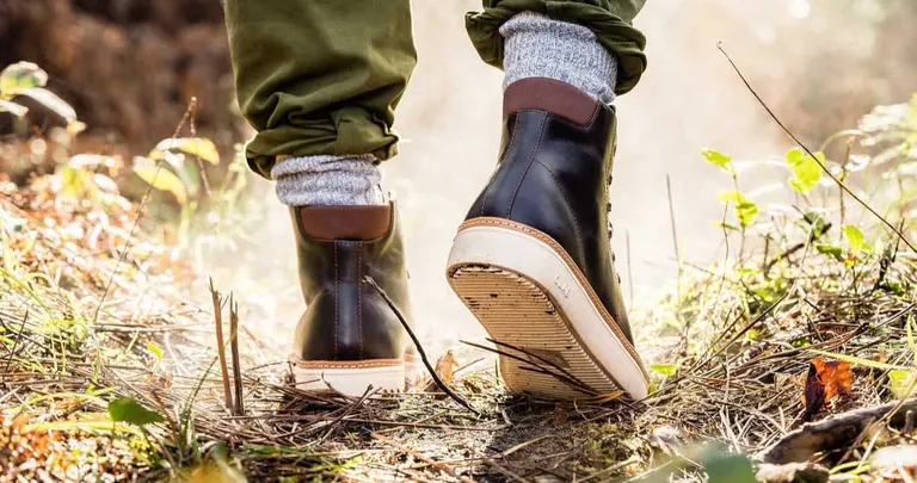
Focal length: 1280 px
### So is the gray wool sock located at (558, 55) further from the camera than 60 inches, would you say?
no

### So is the twig located at (140, 212) further from the camera than 100 inches, would you say?
no

### So is the dark brown leather boot located at (549, 248) further from the camera than 50 inches, would you say?
no

### So is the rolled pant cuff located at (322, 140) further from the camera than 20 inches, would you say?
yes

### So is the stick on ground located at (419, 347) further from the camera than 10 inches, would you say?
yes

